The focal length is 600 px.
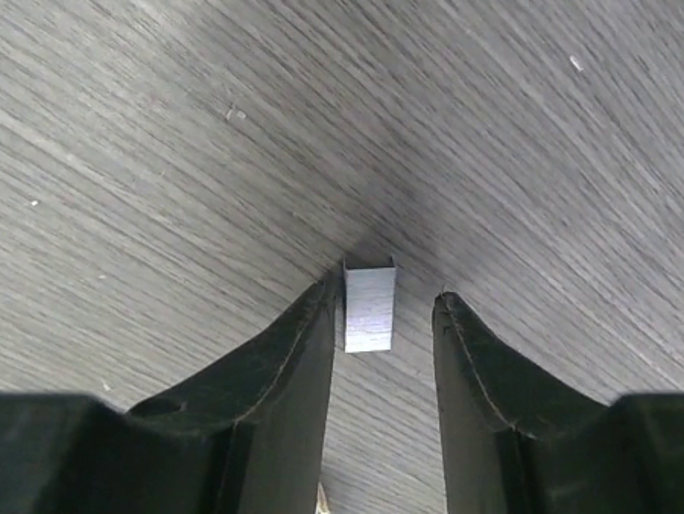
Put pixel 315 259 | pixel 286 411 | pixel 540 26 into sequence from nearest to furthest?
1. pixel 286 411
2. pixel 540 26
3. pixel 315 259

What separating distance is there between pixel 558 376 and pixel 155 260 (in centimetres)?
11.9

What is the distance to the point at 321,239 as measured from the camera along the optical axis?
0.476 feet

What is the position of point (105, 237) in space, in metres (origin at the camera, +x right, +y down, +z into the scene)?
(-0.053, -0.004, 0.140)

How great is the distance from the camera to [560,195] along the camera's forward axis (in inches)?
5.69

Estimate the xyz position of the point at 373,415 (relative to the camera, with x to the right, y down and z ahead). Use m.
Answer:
(0.009, 0.046, 0.176)

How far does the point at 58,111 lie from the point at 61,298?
46 millimetres

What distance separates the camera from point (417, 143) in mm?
134

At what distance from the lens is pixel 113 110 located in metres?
0.12

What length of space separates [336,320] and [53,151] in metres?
0.08

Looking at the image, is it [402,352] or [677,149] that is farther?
[402,352]

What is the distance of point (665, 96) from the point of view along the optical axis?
0.438ft

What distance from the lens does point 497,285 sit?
6.17 inches

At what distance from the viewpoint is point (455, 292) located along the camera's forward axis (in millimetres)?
154

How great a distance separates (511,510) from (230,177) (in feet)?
0.32

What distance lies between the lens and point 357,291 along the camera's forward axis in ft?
0.50

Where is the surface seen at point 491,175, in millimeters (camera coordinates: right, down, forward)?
(36, -20, 140)

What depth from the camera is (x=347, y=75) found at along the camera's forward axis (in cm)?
12.5

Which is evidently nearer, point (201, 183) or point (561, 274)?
point (201, 183)

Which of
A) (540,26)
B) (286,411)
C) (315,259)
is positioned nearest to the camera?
(286,411)

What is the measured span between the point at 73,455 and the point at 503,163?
120mm

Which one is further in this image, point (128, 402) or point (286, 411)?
point (128, 402)

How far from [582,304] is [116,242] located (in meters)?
0.12
